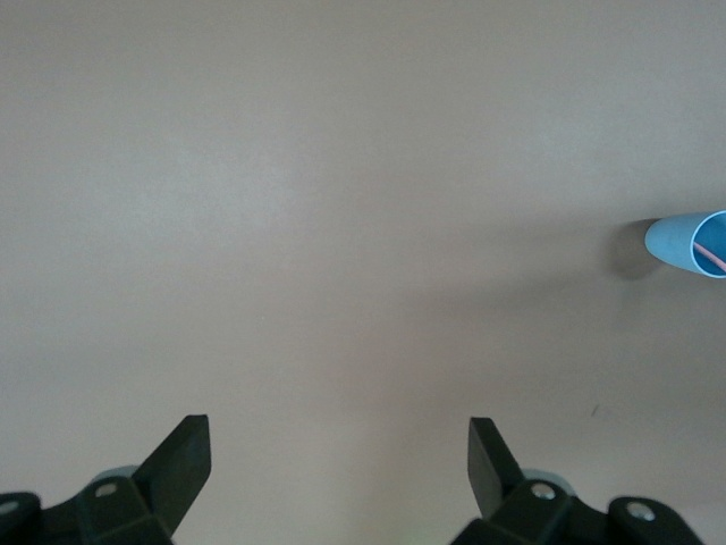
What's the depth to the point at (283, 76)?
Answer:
Around 22.2 inches.
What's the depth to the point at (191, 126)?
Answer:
Around 22.6 inches.
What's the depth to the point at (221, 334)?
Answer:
Around 24.3 inches.
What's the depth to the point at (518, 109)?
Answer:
Around 22.6 inches.
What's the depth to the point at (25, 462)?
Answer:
Around 25.4 inches.
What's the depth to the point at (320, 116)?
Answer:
Around 22.6 inches.
